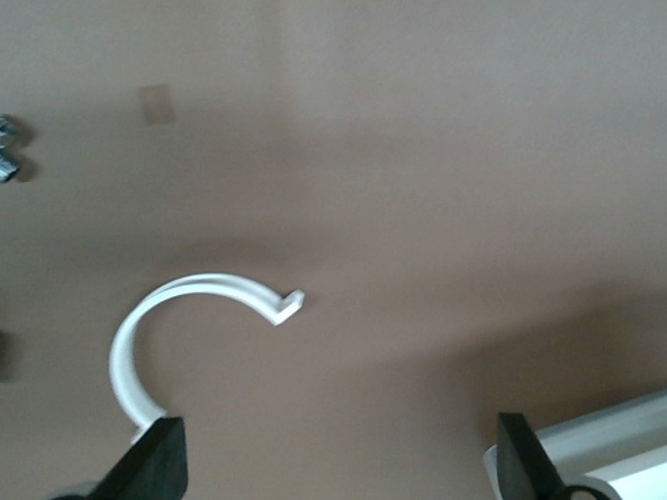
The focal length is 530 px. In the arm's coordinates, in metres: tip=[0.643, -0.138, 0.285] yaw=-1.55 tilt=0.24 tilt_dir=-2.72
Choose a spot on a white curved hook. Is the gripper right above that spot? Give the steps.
White curved hook: at (127, 349)
Spot straight below the gripper: (332, 198)
Offset right in the picture ≈ -0.181 m
Offset up in the picture ≈ -0.123 m
Picture right, in the arm's axes = (cos(yaw), sin(yaw)) = (cos(-1.55), sin(-1.55)) = (0.021, -1.000)
Picture up, in the arm's axes = (-sin(yaw), cos(yaw)) = (1.000, 0.021)
Move = offset right · picture right + offset up · picture up = -0.181 · (0.021, -1.000) + (-0.123) · (1.000, 0.021) = (-0.127, 0.178) m
Target = tip + move = (0.643, -0.138) + (-0.127, 0.178) = (0.516, 0.040) m
Distance to move = √((-0.127)² + 0.178²) = 0.219 m
Lined up (within 0.02 m)? 0.219 ≥ 0.02, so no
